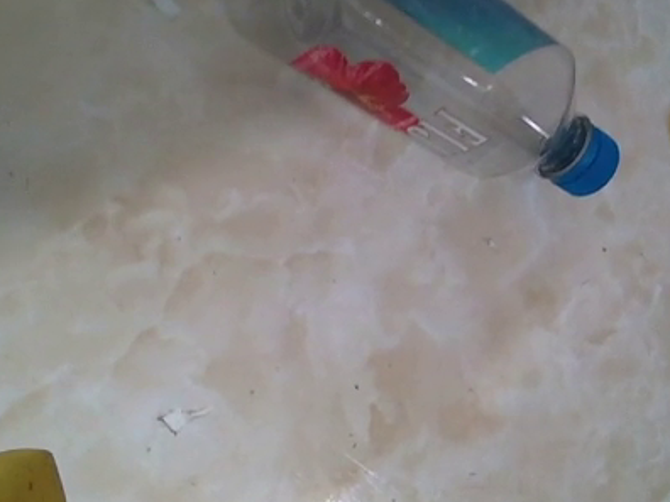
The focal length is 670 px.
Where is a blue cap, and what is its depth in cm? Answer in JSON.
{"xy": [589, 173], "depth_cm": 28.1}
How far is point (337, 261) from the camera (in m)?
0.25
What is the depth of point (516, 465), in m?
0.28
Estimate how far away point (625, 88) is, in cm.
36.3
